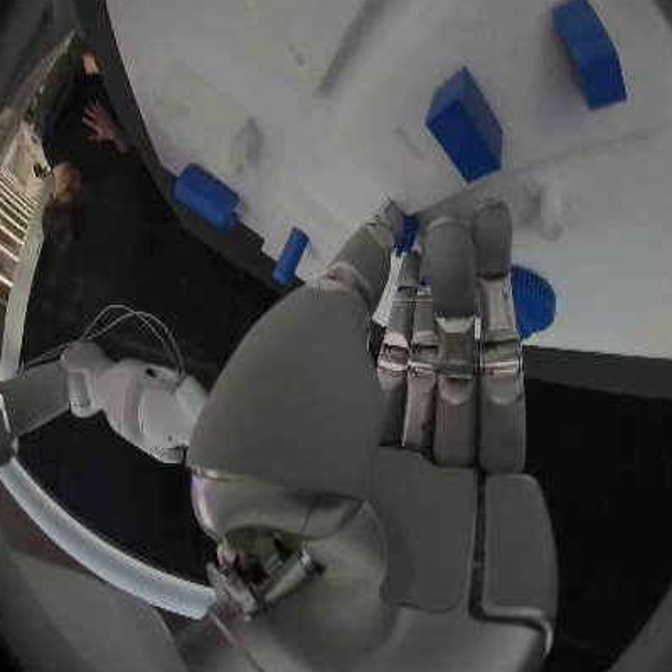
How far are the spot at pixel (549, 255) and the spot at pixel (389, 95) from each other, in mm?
99 mm
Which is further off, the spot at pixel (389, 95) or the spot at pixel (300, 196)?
the spot at pixel (300, 196)
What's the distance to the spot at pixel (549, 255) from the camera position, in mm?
78 mm
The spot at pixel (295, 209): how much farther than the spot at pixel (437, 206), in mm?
55 mm
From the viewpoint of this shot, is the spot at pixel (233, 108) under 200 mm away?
yes
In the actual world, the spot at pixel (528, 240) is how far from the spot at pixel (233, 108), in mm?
170 mm
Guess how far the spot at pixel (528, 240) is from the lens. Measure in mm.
81 mm
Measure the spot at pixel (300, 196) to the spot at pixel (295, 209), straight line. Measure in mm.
10 mm
